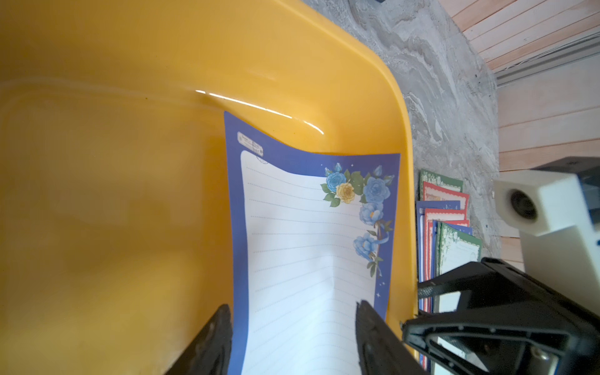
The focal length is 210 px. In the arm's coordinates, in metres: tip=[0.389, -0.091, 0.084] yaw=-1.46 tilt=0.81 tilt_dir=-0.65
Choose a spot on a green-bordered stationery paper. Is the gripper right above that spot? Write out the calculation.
Green-bordered stationery paper: at (442, 181)
Where the gripper would land: (245, 278)
Gap right in the picture ≈ 0.341 m
Gap up in the picture ≈ 0.085 m
Picture right, in the arm's axes = (cos(yaw), sin(yaw)) = (cos(-1.46), sin(-1.46)) = (0.111, -0.994)
Picture up, in the arm's axes = (-sin(yaw), cos(yaw)) = (0.994, 0.111)
Move = gap right × picture right + gap up × picture up = 0.341 × (0.111, -0.994) + 0.085 × (0.994, 0.111) = (0.122, -0.330) m
Target = tip + move = (0.389, -0.091) + (0.122, -0.330) = (0.511, -0.421) m
Distance to move = √(0.122² + (-0.330)²) = 0.352 m
Lined up (within 0.02 m)? 0.352 ≥ 0.02, so no
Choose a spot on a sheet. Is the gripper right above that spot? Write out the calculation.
Sheet: at (313, 205)
Where the gripper would land: (245, 278)
Gap right in the picture ≈ 0.057 m
Gap up in the picture ≈ 0.046 m
Picture right, in the arm's axes = (cos(yaw), sin(yaw)) = (cos(-1.46), sin(-1.46)) = (0.111, -0.994)
Picture up, in the arm's axes = (-sin(yaw), cos(yaw)) = (0.994, 0.111)
Move = gap right × picture right + gap up × picture up = 0.057 × (0.111, -0.994) + 0.046 × (0.994, 0.111) = (0.052, -0.052) m
Target = tip + move = (0.389, -0.091) + (0.052, -0.052) = (0.441, -0.143) m
Distance to move = √(0.052² + (-0.052)²) = 0.074 m
Lined up (within 0.02 m)? 0.074 ≥ 0.02, so no
